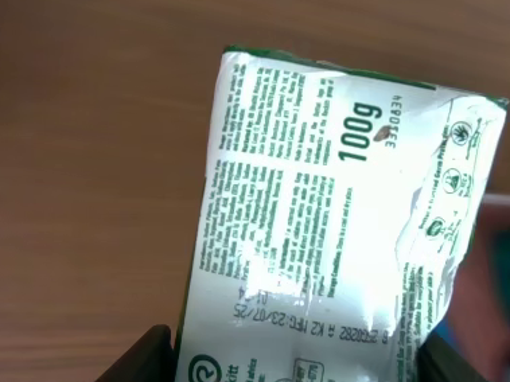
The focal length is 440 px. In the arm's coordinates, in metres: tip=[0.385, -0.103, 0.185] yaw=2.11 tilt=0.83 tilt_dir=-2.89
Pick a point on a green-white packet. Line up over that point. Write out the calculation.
Green-white packet: pixel (353, 151)
Going straight down, the gripper lands at: (289, 348)
Error right in the image ≈ 0.004 m
Error up in the image ≈ 0.036 m
Image right, in the arm's axes = (cos(yaw), sin(yaw)) = (cos(2.11), sin(2.11)) = (-0.513, 0.858)
Image up, in the arm's axes = (-sin(yaw), cos(yaw)) = (-0.858, -0.513)
Move = error right × image right + error up × image up = 0.004 × (-0.513, 0.858) + 0.036 × (-0.858, -0.513) = (-0.033, -0.015) m
Target = tip + move = (0.385, -0.103) + (-0.033, -0.015) = (0.352, -0.118) m
Distance to move = √((-0.033)² + (-0.015)²) = 0.036 m
Lined up to begin with (within 0.02 m)? 0.036 ≥ 0.02, so no
